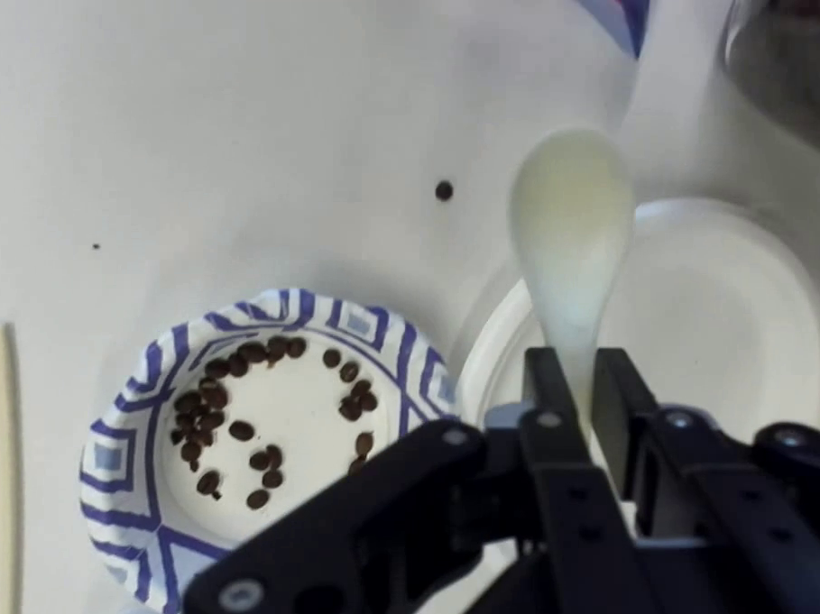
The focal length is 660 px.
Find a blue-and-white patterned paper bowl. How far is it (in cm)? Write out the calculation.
Position in the image: (161, 528)
Edges: (89, 532), (394, 314)
Size in the image = √((394 - 89)² + (532 - 314)²) = 375 px
Actual size ≈ 13.7 cm
Depth = focal length × actual size / size in the image = 660 × 13.7 / 375 = 24.1 cm
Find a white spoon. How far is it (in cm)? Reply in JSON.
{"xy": [570, 208], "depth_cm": 17.4}
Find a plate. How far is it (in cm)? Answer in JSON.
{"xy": [714, 318], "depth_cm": 35.9}
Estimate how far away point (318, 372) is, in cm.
28.9
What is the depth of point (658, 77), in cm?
30.7
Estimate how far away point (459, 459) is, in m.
0.113
